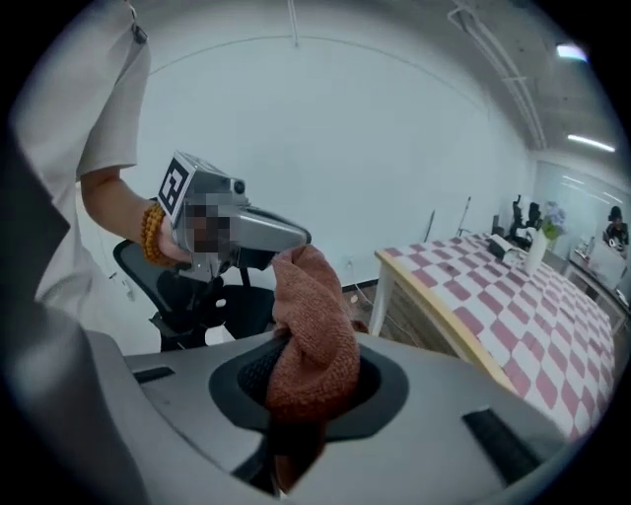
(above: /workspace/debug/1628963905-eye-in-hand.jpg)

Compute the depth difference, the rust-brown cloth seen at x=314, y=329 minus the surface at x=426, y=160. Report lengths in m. -0.838
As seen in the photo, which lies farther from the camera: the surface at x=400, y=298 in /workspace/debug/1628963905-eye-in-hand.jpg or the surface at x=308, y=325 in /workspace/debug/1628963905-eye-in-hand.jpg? surface at x=400, y=298 in /workspace/debug/1628963905-eye-in-hand.jpg
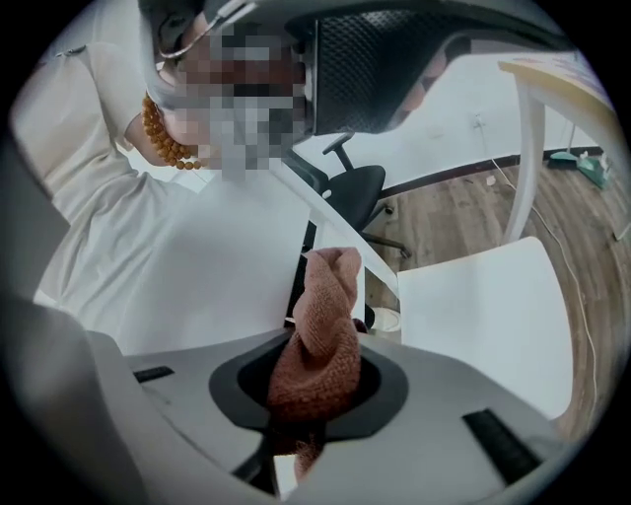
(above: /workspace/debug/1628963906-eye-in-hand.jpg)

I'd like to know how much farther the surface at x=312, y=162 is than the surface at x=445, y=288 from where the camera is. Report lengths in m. 0.684
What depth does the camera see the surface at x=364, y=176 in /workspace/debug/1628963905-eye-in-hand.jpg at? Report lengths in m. 0.916
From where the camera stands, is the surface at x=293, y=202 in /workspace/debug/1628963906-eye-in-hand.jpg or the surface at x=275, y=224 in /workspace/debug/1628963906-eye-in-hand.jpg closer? surface at x=275, y=224 in /workspace/debug/1628963906-eye-in-hand.jpg
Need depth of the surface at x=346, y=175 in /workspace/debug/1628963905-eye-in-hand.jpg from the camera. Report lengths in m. 0.898
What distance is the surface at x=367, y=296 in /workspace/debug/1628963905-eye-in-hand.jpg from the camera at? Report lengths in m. 1.274
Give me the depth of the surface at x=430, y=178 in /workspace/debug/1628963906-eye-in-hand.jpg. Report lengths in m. 0.834
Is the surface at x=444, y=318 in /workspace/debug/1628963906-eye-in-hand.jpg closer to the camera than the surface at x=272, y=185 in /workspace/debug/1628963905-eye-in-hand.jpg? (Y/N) Y.
